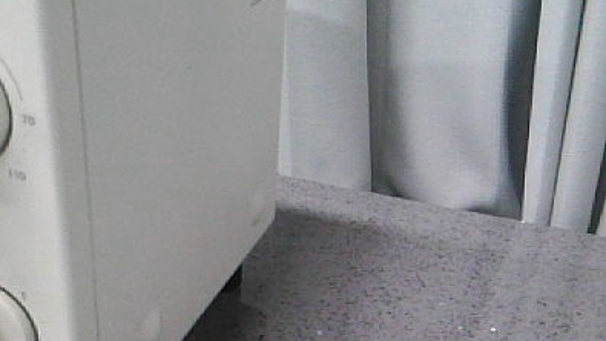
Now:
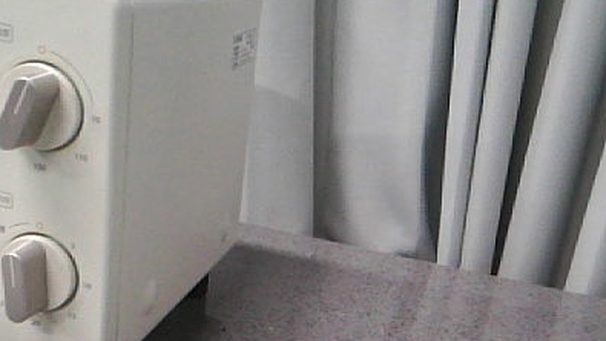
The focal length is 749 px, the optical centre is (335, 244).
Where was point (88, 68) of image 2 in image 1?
[7, 42]
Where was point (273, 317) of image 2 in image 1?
[323, 314]
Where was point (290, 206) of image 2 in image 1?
[342, 155]
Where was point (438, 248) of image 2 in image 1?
[523, 200]
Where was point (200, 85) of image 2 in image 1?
[203, 37]
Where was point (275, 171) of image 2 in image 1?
[322, 114]
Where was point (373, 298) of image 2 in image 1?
[446, 279]
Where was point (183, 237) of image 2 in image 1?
[196, 240]
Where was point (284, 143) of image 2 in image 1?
[332, 80]
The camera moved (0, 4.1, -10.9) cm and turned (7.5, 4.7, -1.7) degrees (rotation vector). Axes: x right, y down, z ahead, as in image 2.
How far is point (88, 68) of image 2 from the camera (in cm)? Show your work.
In image 1: (7, 42)
Lens distortion: small
With the camera's turn undone = (7, 42) rotated by (-7.5, -4.7, 1.7) degrees = (-54, 128)
Parallax in x = -54 - 88 = -142 px
Pixels from centre = -54 - 335 = -389 px
Depth = (focal length * move right - pixels from centre * move ahead) / parallax = (749 * 0 - (-389) * (-10.9)) / (-142) = (0 - 4240.1) / (-142) = -4240.1 / (-142) = 29.9 cm
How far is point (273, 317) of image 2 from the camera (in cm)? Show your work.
In image 1: (323, 314)
Lens distortion: small
With the camera's turn undone = (323, 314) rotated by (-7.5, -4.7, 1.7) degrees = (257, 414)
Parallax in y = 414 - 317 = 97 px
Pixels from centre = 414 - 244 = 170 px
Depth = (focal length * move down - pixels from centre * move ahead) / parallax = (749 * 4.1 - 170 * (-10.9)) / 97 = (3070.9 - (-1853)) / 97 = 4923.9 / 97 = 50.8 cm
